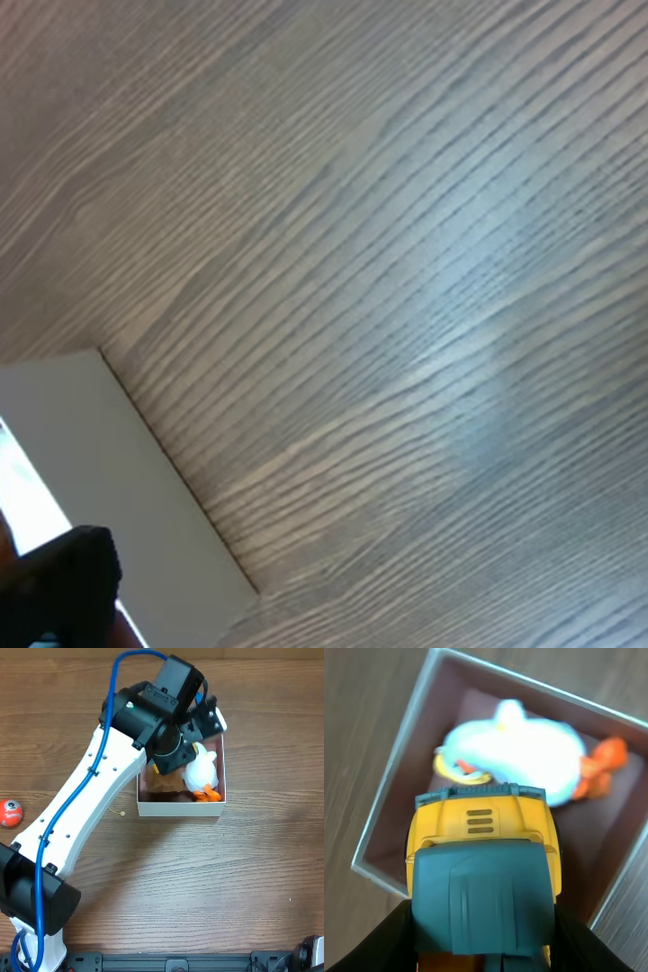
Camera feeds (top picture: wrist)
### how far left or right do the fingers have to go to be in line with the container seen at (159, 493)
Left by 145 mm.

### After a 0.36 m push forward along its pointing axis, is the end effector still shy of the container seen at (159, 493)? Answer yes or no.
No.

